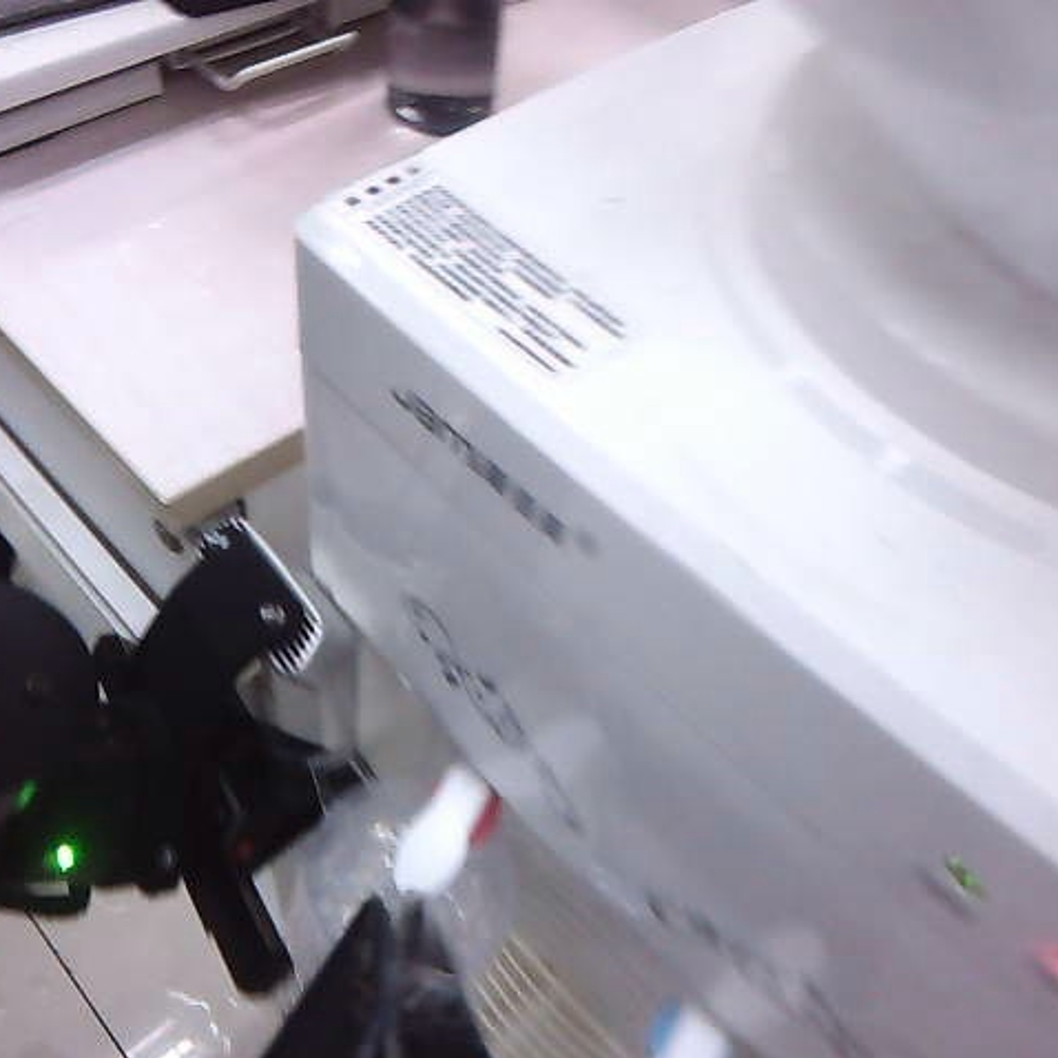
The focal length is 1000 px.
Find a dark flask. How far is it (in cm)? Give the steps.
Location: (441, 54)
Edges: (386, 68), (496, 68)
Apparent size = 496 − 386 = 110 px
Physical size ≈ 6.8 cm
Depth = focal length × physical size ÷ apparent size = 1000 × 6.8 ÷ 110 = 61.8 cm
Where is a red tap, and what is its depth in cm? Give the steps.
Location: (457, 822)
Edges: (415, 816), (470, 856)
Apparent size = √((470 − 415)² + (856 − 816)²) = 68 px
Physical size ≈ 2.2 cm
Depth = focal length × physical size ÷ apparent size = 1000 × 2.2 ÷ 68 = 32.4 cm
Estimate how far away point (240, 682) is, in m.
0.347
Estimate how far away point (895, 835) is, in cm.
18.8
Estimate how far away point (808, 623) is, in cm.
18.6
